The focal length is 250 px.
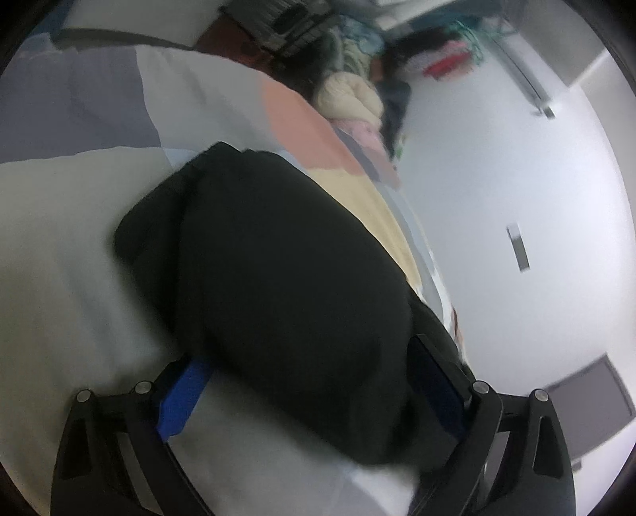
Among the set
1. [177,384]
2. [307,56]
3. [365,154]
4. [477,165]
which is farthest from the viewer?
[477,165]

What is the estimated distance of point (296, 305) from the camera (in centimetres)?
9.5

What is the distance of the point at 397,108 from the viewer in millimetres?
1222

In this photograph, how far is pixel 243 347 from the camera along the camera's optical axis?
90mm

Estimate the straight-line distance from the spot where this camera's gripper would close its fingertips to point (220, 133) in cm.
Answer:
15.7

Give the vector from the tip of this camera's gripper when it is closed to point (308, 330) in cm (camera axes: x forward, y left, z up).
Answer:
(-3.6, 0.1, 0.9)

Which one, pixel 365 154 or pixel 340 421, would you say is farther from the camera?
pixel 365 154

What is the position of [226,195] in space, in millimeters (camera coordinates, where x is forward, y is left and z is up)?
(103, 39, 32)

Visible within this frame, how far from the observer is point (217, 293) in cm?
9.0

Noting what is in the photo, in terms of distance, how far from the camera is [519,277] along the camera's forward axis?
1.271 m

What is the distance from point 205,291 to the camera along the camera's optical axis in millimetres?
91

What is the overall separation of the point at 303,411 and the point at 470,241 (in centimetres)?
171.6

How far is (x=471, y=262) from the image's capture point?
56.79 inches

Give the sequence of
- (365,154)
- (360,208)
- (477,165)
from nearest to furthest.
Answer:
(360,208)
(365,154)
(477,165)

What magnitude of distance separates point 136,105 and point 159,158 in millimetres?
52

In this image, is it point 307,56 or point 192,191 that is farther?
point 307,56

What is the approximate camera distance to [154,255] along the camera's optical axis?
0.304 ft

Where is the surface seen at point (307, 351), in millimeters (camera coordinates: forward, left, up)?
(93, 2, -34)

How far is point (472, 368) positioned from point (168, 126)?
222.8 cm

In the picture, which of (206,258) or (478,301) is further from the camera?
(478,301)

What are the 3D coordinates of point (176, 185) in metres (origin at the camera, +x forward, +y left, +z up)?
(0.105, 0.069, 0.041)

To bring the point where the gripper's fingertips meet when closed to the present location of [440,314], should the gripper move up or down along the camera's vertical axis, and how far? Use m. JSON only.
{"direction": "down", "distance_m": 0.088}

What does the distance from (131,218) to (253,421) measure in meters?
0.116

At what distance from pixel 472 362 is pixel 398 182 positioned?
5.505ft

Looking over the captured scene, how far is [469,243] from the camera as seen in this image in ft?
4.647

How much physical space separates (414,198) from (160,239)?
1683 mm

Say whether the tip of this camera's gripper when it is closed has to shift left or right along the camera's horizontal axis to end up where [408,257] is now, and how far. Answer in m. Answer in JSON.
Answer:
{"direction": "right", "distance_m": 0.190}
